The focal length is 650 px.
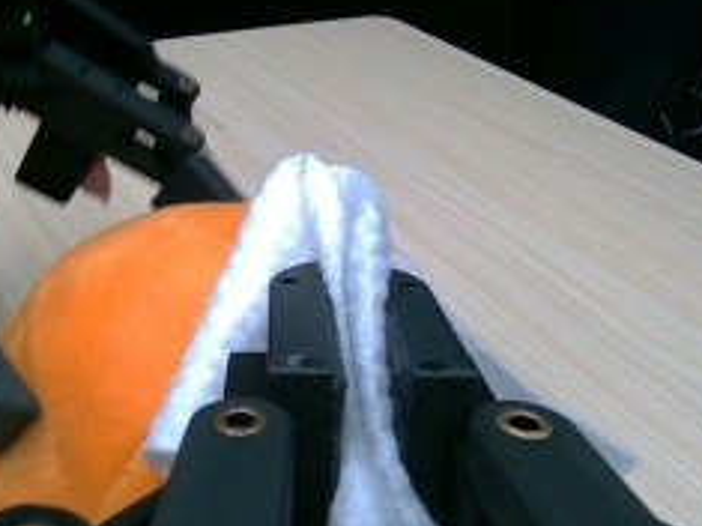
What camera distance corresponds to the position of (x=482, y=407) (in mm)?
73

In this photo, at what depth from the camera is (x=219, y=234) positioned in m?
0.13

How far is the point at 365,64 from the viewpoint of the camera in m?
0.60

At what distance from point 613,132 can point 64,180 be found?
47.8 cm

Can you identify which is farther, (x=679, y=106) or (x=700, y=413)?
(x=679, y=106)

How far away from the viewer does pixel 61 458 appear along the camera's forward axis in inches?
3.73

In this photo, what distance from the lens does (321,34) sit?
0.65 meters

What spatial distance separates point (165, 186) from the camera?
18.0 centimetres

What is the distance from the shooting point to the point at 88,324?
0.358 ft

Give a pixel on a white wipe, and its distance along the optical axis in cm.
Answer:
(318, 231), 11.6 cm

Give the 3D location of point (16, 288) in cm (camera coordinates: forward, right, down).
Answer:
(28.8, -15.7, 1.2)

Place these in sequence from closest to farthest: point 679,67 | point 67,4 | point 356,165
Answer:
point 67,4 → point 356,165 → point 679,67

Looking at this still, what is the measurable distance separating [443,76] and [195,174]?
1.519ft

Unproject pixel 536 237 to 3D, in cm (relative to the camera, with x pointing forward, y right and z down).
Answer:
(40.0, 10.8, -1.5)

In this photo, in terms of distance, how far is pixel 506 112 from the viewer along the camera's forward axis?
0.56 m

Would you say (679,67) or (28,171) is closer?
(28,171)

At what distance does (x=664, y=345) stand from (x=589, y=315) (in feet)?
0.12

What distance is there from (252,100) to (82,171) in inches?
12.76
